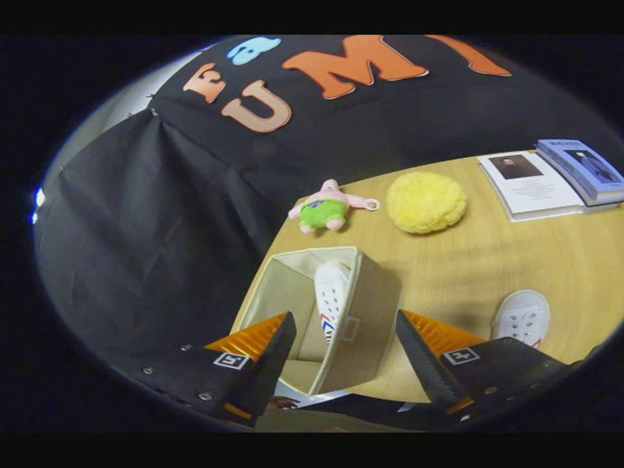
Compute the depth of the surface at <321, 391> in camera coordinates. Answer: 15.8 centimeters, roughly.
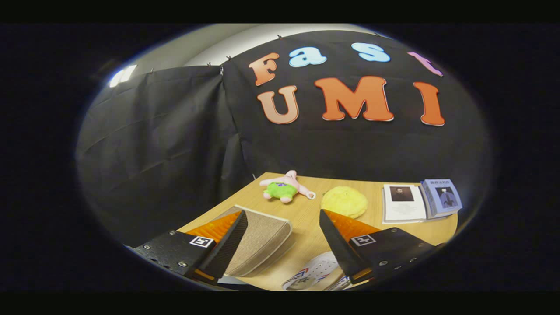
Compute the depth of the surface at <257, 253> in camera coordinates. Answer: 23.7 centimeters, roughly.
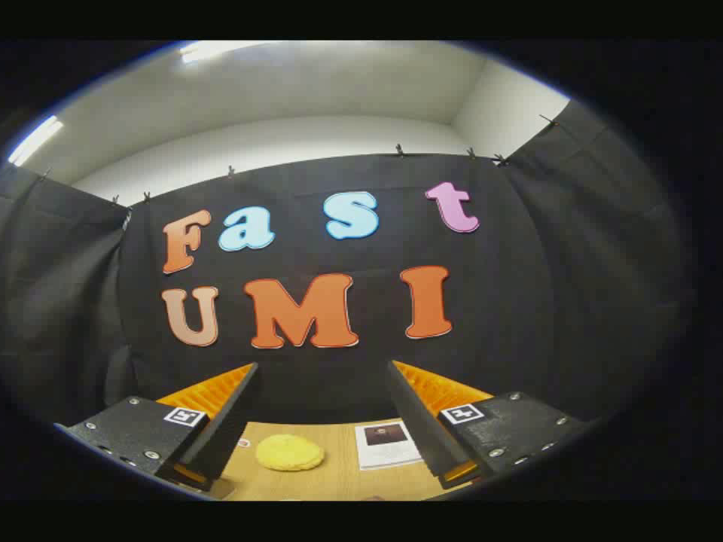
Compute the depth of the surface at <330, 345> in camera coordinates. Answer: 72.4 centimeters, roughly.
